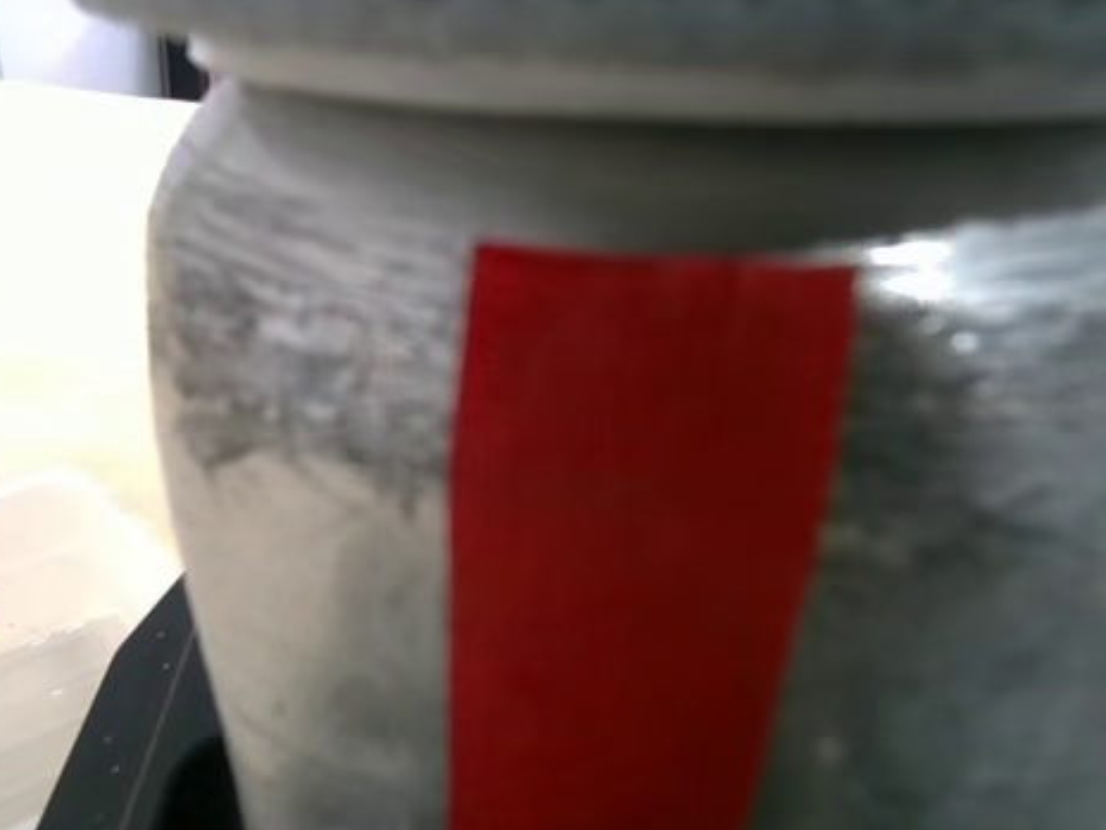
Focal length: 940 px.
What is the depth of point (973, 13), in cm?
4.7
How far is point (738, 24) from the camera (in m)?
0.047
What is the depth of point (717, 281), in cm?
5.1
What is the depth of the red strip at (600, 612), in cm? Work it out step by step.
Physical span ≈ 2.0 cm
Opposite edges: (451, 601), (795, 628)
Apparent span = √((795 - 451)² + (628 - 601)²) = 345 px
Distance from the camera = focal length × physical span / apparent span = 940 × 2.0 / 345 = 5.4 cm
